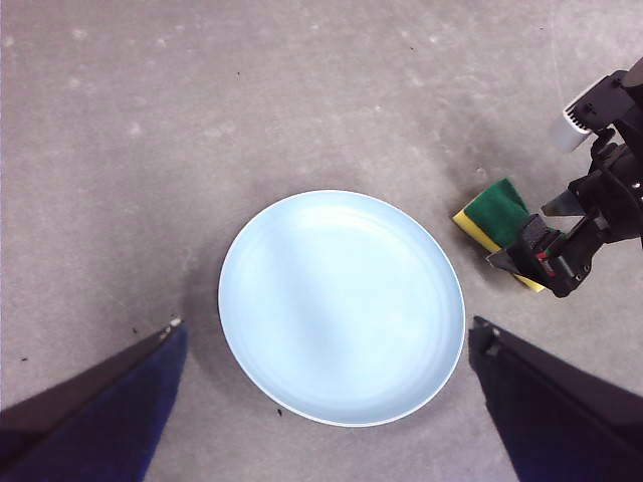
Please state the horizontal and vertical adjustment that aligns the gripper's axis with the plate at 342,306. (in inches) Right by 0.4 inches, down by 4.6 inches.
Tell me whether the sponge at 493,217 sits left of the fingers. No.
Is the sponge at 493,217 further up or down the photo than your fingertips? Up.
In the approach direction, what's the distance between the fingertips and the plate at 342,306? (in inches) 9.3 inches.
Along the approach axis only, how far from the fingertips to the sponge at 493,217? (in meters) 0.314 meters.
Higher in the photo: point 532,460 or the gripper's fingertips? The gripper's fingertips.
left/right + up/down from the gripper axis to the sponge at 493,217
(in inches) Right by 6.2 inches, down by 2.4 inches.
